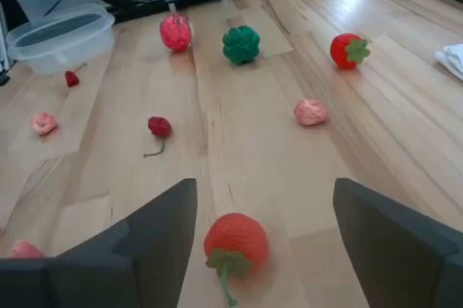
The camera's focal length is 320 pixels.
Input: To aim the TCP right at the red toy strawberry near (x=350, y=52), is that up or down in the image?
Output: up
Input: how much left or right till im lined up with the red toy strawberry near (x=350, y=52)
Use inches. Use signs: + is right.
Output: 4.4
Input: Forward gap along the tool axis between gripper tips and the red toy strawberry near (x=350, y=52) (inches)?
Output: 10.2
